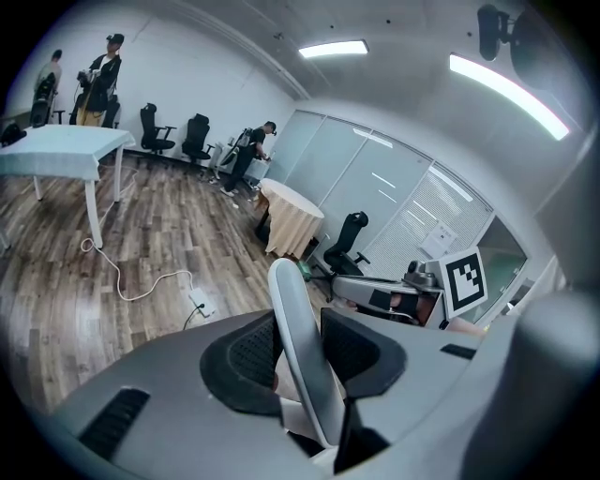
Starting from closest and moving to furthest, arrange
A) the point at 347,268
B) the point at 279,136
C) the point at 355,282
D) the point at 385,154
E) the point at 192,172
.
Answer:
the point at 355,282, the point at 347,268, the point at 385,154, the point at 192,172, the point at 279,136

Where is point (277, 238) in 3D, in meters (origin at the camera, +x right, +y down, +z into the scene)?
(-0.273, -0.017, 1.665)

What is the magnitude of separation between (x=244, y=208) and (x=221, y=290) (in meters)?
1.731

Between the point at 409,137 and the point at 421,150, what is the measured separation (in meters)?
0.311

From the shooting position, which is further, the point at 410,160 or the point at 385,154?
the point at 385,154

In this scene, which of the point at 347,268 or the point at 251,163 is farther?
the point at 251,163

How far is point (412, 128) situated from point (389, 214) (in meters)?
1.522

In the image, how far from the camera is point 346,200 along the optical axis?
7.335 feet

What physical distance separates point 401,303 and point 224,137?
12.799ft

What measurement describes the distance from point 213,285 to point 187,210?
1.122 metres

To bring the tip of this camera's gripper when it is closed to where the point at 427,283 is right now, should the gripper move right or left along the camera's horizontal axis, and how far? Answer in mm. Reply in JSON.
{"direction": "right", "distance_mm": 146}

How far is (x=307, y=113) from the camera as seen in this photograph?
8.939 feet

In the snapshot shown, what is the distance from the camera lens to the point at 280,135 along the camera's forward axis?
124.61 inches

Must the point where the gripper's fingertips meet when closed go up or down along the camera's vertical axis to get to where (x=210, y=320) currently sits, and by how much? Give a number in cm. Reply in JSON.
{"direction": "down", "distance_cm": 51.7}

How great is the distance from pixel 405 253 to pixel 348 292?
207.6cm

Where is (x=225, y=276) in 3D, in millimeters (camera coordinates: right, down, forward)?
(-695, 333, 1196)

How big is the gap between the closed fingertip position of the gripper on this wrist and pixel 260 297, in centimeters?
128.9

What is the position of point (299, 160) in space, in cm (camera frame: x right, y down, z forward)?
(-3.0, -170.4, 280.6)

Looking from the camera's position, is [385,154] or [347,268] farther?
[385,154]

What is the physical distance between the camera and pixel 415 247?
162.5cm

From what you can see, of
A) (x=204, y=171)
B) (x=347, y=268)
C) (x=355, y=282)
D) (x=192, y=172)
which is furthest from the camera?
(x=204, y=171)

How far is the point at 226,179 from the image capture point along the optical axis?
119.58 inches

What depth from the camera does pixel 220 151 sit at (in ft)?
8.003

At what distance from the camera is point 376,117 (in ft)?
6.149

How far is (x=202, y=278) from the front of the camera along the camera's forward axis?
3.370ft

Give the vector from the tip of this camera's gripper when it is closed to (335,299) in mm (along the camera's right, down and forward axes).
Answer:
(464, 771, 1734)

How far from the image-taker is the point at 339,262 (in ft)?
5.558
